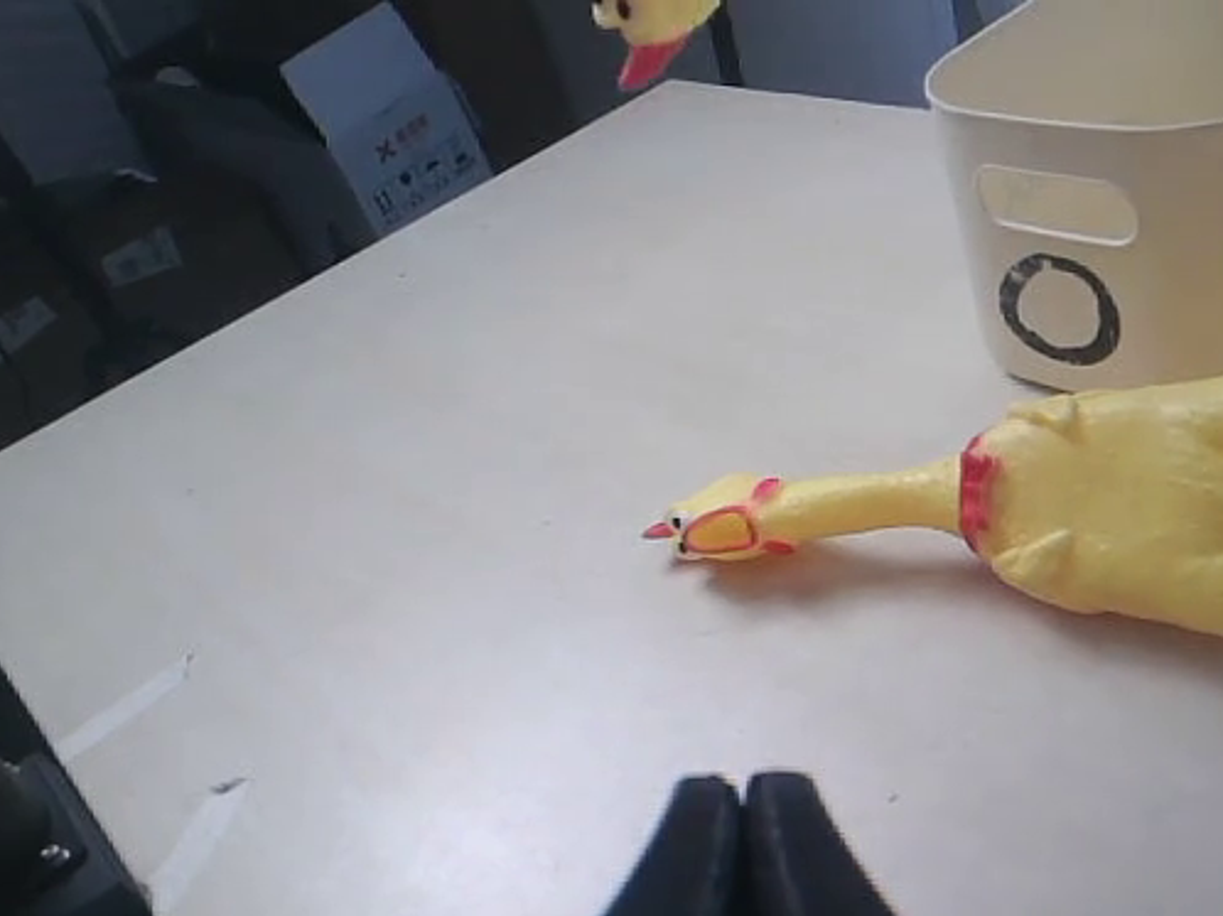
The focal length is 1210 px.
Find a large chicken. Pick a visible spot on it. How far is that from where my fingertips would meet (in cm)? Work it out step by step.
Where the fingertips would meet: at (737, 860), depth ≈ 12.0 cm
Large chicken: at (1140, 492), depth ≈ 43.2 cm
Forward = object depth − fingertip depth = 43.2 − 12.0 = 31.2 cm
Right of the fingertips ≈ 14.2 cm
Down from the fingertips ≈ -4.8 cm
Total distance = √(forward² + right² + down²) = √(31.2² + 14.2² + (-4.8)²) = 34.6 cm
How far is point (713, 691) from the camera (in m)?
0.492
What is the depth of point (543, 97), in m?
2.032
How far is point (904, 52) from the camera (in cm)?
135.9
